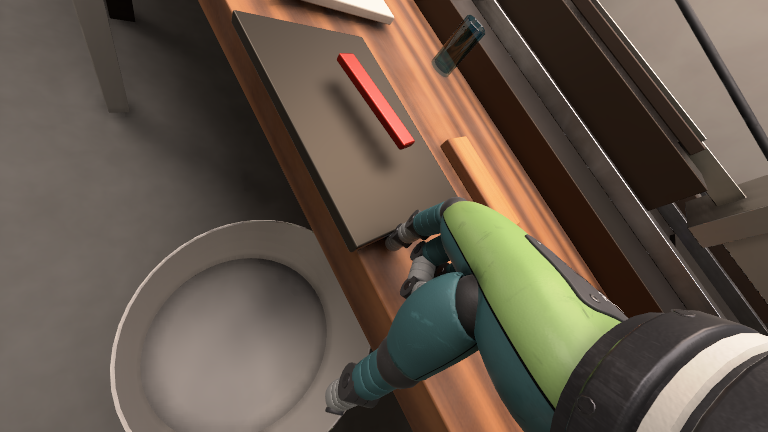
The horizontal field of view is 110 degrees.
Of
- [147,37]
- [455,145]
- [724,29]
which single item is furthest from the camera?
[724,29]

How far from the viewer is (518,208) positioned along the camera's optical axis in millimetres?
377

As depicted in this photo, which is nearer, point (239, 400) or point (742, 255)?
point (742, 255)

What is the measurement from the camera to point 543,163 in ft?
1.381

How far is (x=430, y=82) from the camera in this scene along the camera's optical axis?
39.5 cm

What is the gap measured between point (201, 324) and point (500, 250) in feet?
2.891

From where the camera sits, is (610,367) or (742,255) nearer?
(610,367)

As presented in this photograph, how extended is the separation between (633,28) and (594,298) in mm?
2524

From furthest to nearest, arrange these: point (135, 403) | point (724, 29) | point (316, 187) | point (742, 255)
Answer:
point (724, 29) → point (135, 403) → point (742, 255) → point (316, 187)

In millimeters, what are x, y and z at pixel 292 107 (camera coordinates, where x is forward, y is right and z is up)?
(209, -71, 84)

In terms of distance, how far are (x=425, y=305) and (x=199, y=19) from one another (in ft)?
5.279

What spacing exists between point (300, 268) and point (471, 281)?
876 millimetres

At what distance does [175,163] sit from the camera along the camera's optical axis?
0.876 m

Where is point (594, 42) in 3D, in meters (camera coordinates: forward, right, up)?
(0.430, 0.335, 0.276)

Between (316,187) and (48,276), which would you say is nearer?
(316,187)

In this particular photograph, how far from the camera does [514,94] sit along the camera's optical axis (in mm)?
424

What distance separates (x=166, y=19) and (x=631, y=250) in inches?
64.74

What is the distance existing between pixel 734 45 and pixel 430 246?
245.3cm

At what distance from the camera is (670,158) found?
0.407 meters

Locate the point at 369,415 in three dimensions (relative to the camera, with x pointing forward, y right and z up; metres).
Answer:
(0.871, -0.047, -0.642)

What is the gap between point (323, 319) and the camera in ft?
2.991

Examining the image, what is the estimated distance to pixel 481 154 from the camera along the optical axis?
0.386 metres

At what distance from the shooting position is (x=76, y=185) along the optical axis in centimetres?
72.2
